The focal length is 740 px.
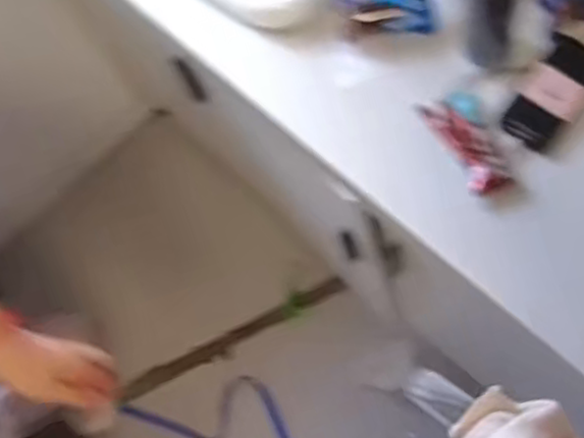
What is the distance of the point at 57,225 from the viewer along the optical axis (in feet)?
6.138

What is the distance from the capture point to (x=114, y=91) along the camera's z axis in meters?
1.765

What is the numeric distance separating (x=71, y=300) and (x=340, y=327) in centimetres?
69.0

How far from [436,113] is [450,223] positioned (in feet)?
0.420

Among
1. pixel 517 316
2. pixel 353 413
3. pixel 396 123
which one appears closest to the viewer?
pixel 517 316

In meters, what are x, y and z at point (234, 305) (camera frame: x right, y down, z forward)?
(-0.131, 0.214, 1.871)

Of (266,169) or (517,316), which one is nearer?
(517,316)

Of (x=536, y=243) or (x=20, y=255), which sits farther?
(x=20, y=255)

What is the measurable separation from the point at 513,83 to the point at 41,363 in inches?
23.30

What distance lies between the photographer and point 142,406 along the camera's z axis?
64.55 inches

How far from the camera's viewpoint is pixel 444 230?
0.801 meters

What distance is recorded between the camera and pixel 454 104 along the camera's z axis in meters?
0.862

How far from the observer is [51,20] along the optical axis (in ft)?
5.676

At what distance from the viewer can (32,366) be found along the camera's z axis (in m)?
0.769

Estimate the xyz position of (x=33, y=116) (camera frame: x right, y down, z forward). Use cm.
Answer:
(-55.5, -22.1, 181.0)

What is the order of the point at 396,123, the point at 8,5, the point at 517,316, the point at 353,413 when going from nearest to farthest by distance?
the point at 517,316 → the point at 396,123 → the point at 353,413 → the point at 8,5

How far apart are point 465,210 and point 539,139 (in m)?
0.132

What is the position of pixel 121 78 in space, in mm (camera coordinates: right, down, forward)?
(-356, -302, 1755)

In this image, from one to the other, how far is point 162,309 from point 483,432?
4.669 feet

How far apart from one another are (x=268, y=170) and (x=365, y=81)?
2.583 feet

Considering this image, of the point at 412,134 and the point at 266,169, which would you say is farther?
the point at 266,169

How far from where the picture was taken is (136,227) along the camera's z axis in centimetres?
185.3

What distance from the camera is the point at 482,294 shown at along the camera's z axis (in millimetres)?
789
